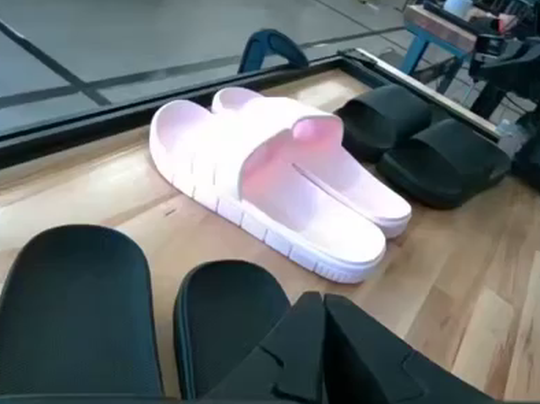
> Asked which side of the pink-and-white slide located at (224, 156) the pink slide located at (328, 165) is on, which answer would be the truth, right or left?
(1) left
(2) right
(2) right
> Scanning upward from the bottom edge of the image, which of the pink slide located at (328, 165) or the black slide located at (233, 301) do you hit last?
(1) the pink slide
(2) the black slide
(1) the pink slide
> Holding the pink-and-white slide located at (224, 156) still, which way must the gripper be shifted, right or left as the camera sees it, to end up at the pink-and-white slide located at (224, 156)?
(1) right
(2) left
(2) left
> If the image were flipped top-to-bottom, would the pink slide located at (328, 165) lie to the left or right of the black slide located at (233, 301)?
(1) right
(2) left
(1) right
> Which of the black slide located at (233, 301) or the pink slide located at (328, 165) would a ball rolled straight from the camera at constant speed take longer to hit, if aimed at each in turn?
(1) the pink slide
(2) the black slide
(1) the pink slide
